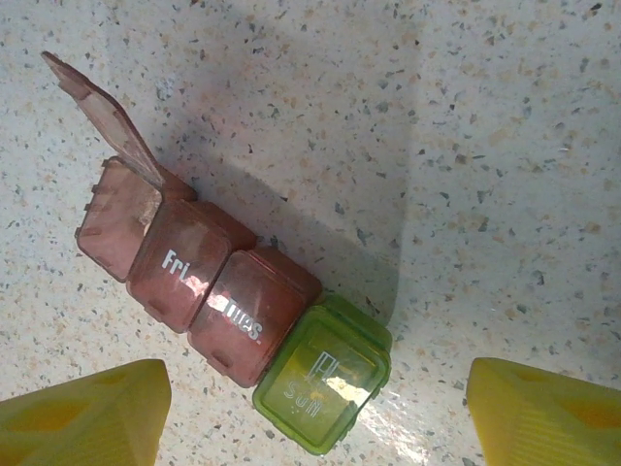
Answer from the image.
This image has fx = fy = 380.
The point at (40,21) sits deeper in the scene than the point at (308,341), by 49 millimeters.
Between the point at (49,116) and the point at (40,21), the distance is 38 millimeters.
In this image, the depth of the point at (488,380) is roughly 84 millimeters.
